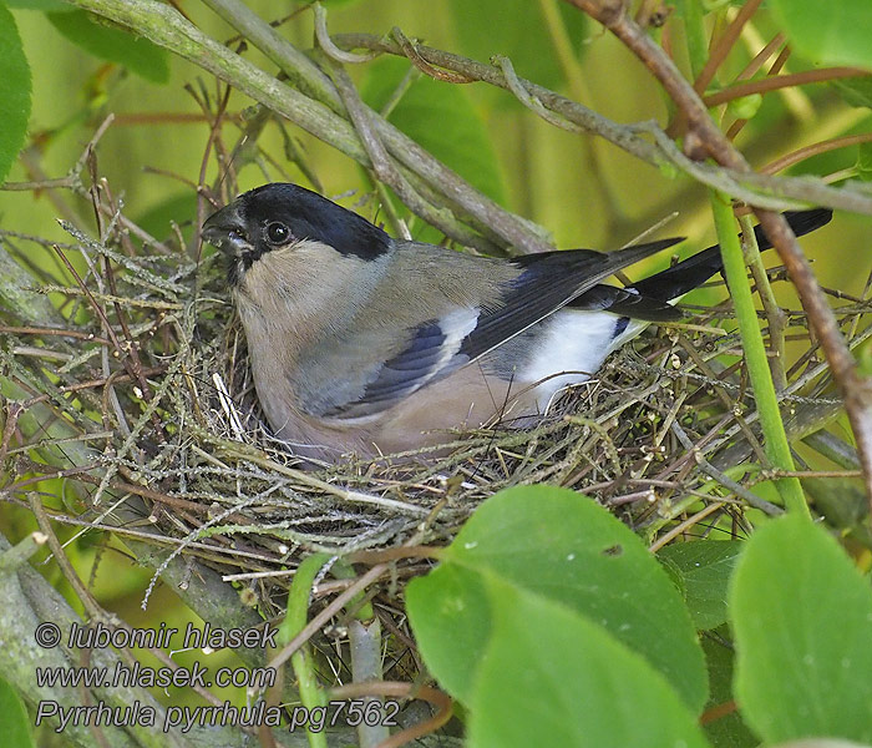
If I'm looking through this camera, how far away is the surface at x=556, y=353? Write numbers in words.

Thirty-six centimetres

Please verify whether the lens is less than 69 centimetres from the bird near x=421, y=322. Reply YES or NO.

YES

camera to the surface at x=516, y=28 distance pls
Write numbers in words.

Forty-one centimetres

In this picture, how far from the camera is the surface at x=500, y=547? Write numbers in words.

Twenty-four centimetres

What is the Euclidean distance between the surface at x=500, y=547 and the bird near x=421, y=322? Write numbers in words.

Twelve centimetres

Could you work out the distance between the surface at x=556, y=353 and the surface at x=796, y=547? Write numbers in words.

Fifteen centimetres

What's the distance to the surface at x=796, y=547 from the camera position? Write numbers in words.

Twenty-two centimetres

